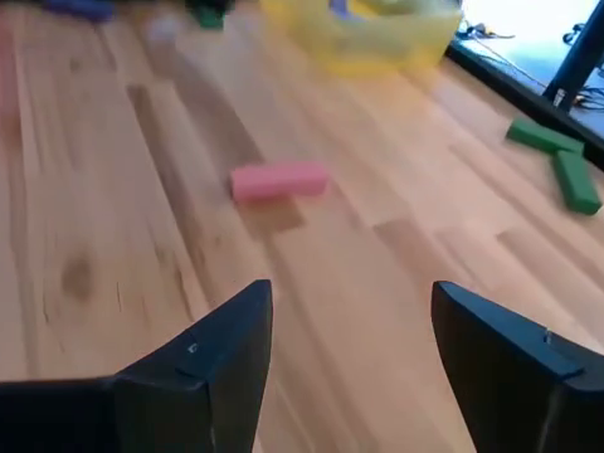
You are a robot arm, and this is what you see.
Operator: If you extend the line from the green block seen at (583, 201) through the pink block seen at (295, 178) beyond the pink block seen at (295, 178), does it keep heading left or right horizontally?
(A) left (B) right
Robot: A
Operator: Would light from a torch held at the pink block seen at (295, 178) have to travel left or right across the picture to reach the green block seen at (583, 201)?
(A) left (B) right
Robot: B
